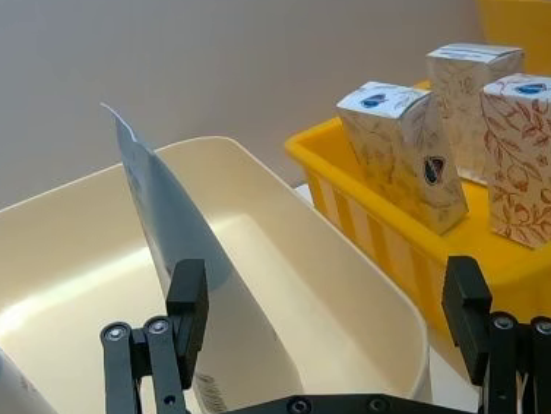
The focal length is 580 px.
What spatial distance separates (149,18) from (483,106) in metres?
0.259

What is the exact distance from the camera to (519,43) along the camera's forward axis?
1.527ft

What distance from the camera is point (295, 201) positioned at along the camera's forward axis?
13.39 inches

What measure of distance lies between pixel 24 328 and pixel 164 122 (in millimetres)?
189

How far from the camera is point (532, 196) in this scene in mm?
331

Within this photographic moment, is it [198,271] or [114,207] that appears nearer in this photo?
[198,271]

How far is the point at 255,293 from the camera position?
1.322ft

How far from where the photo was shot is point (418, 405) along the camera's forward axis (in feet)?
0.407

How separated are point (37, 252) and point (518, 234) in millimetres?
358

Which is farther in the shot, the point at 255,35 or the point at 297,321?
the point at 255,35

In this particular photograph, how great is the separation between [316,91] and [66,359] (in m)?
0.292

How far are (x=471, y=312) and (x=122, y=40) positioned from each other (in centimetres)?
36.2

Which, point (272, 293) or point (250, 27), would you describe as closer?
point (272, 293)

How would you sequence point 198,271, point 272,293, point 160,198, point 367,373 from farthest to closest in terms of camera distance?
1. point 272,293
2. point 367,373
3. point 160,198
4. point 198,271

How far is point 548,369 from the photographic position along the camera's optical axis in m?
0.146

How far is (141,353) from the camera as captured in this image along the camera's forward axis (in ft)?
0.525

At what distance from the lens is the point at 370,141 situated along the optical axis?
1.226 feet

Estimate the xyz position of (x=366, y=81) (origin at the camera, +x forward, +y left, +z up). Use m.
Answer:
(0.522, -0.084, 0.116)

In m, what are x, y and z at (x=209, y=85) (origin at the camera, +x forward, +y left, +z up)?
(0.475, 0.054, 0.101)

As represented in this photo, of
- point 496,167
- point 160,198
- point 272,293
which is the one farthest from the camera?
point 272,293

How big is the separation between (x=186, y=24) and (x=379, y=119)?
0.622 ft

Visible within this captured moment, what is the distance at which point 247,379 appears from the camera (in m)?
0.246

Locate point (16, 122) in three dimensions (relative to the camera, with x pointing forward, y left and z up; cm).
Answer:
(43.7, 19.3, 6.4)
